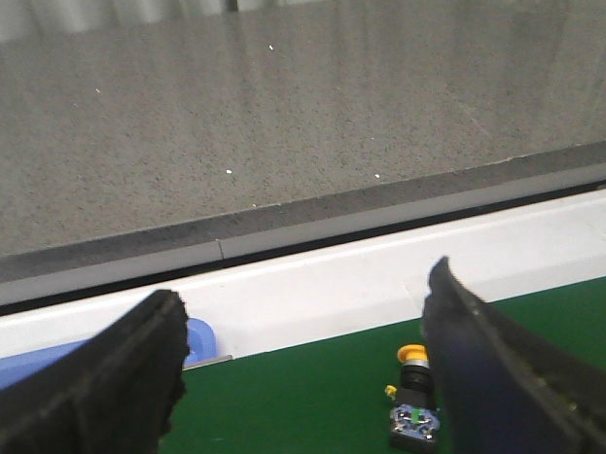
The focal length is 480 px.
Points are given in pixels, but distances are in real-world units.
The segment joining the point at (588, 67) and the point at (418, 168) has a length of 38 cm.
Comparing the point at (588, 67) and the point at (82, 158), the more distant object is the point at (588, 67).
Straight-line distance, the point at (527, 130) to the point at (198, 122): 46 cm.
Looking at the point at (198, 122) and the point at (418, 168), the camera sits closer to the point at (418, 168).
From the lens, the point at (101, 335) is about 9 cm away.
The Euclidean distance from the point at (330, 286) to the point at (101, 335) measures 51 cm.
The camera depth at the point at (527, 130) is 65 cm.
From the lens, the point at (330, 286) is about 59 cm away.
